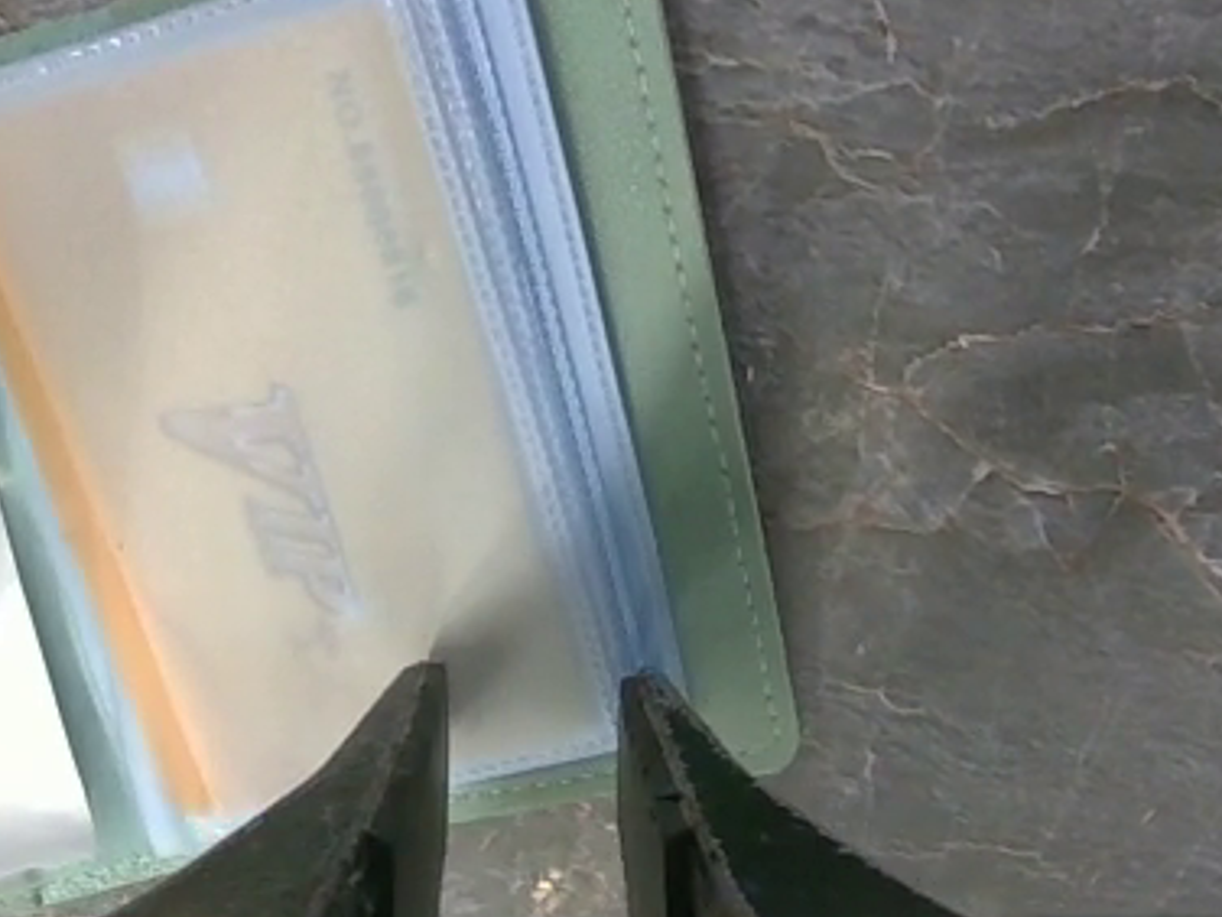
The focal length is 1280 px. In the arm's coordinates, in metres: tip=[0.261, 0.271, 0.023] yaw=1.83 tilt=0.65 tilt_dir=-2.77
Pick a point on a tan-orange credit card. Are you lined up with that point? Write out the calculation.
Tan-orange credit card: pixel (203, 225)
Where the gripper would land if lowered vertically: (534, 676)
Error right in the picture ≈ -0.036 m
Error up in the picture ≈ 0.054 m
Picture right, in the arm's axes = (cos(yaw), sin(yaw)) = (cos(1.83), sin(1.83)) = (-0.256, 0.967)
Picture up, in the arm's axes = (-sin(yaw), cos(yaw)) = (-0.967, -0.256)
Move = error right × picture right + error up × picture up = -0.036 × (-0.256, 0.967) + 0.054 × (-0.967, -0.256) = (-0.043, -0.049) m
Goal = tip + move = (0.261, 0.271) + (-0.043, -0.049) = (0.218, 0.222) m
Length of the move = √((-0.043)² + (-0.049)²) = 0.065 m
Lined up (within 0.02 m)? 0.065 ≥ 0.02, so no
